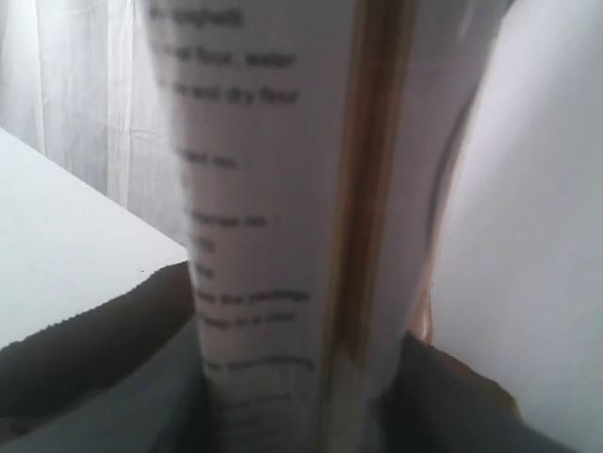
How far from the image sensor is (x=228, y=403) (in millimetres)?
85

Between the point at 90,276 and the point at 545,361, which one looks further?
the point at 90,276

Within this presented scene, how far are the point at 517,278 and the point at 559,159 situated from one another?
129 millimetres

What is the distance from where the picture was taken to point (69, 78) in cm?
79.5

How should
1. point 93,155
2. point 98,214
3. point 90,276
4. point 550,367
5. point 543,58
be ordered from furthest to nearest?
point 93,155 → point 98,214 → point 90,276 → point 550,367 → point 543,58

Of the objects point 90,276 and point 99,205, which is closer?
point 90,276

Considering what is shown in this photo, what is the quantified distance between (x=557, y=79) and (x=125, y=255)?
54.8cm

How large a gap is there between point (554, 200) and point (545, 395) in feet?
0.700

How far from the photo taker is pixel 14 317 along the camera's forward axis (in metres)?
0.510

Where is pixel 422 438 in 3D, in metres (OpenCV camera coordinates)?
(0.018, 0.034, 0.069)

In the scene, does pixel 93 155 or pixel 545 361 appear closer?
pixel 545 361

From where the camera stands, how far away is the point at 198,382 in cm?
7.8

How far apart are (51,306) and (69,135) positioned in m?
0.419

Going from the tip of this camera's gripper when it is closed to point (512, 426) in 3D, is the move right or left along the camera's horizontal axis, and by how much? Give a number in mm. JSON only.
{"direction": "right", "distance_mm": 31}

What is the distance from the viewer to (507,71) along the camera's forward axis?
1.405 ft

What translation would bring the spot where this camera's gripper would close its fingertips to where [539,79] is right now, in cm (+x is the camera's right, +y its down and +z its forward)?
(21.2, -14.4, 29.6)

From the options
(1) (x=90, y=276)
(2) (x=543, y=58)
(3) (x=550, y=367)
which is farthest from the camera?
(1) (x=90, y=276)

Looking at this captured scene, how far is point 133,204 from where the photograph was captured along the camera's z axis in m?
0.819

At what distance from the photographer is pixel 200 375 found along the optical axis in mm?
81

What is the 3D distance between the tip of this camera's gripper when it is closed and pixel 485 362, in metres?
0.474

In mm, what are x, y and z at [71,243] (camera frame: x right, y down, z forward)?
(-314, 51, 640)

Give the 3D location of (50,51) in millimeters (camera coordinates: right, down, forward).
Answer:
(-426, -262, 797)

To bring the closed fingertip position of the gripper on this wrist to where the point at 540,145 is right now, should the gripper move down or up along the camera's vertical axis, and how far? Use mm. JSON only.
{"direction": "up", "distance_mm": 87}

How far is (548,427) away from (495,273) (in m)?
0.178

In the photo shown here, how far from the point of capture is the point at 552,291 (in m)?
0.461

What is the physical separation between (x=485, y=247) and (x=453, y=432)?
0.455 metres

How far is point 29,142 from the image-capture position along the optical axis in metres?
0.904
